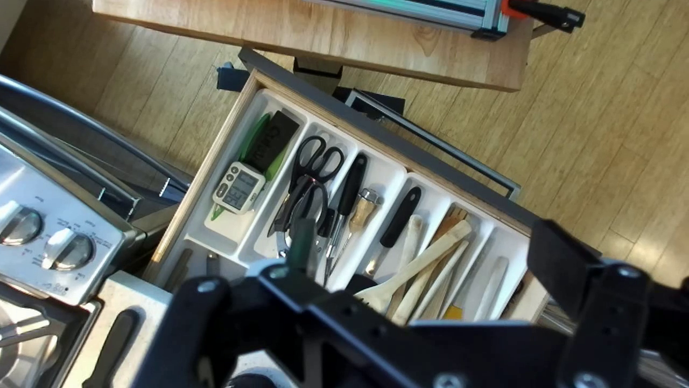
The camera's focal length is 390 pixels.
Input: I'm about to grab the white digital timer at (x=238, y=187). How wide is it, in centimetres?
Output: Something like 6.4 centimetres.
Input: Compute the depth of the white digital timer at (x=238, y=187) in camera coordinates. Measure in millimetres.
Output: I'd say 666 millimetres.
